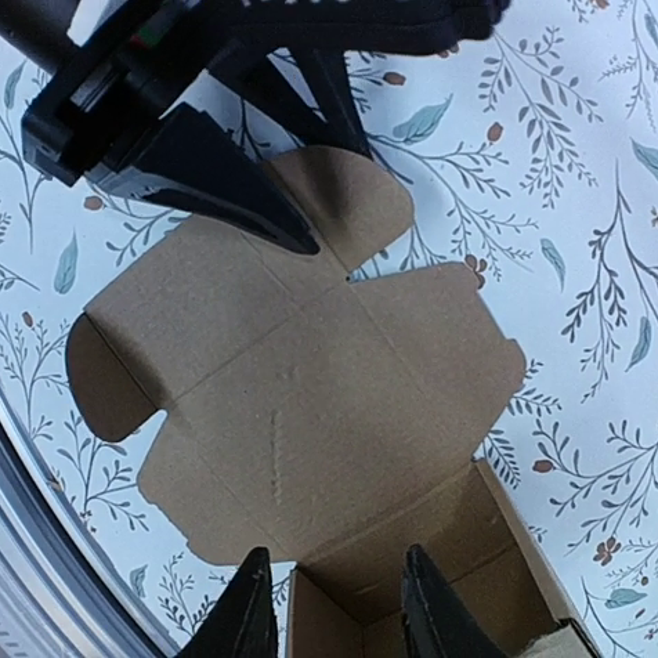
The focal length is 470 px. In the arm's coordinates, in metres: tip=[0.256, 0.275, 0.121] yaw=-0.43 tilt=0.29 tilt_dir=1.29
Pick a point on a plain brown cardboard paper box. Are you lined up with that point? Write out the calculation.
Plain brown cardboard paper box: at (331, 402)
Where the gripper would land: (345, 409)
Gap right in the picture ≈ -0.006 m
Gap up in the picture ≈ 0.004 m
Picture right, in the arm's axes = (cos(yaw), sin(yaw)) = (cos(-0.43), sin(-0.43)) = (0.909, -0.417)
Picture up, in the arm's axes = (-sin(yaw), cos(yaw)) = (0.417, 0.909)
Move = gap right × picture right + gap up × picture up = -0.006 × (0.909, -0.417) + 0.004 × (0.417, 0.909) = (-0.004, 0.006) m
New position = tip + move = (0.256, 0.275) + (-0.004, 0.006) = (0.252, 0.281) m
Length of the move = √((-0.004)² + 0.006²) = 0.007 m
Lined up (within 0.02 m)? 0.007 < 0.02, so yes
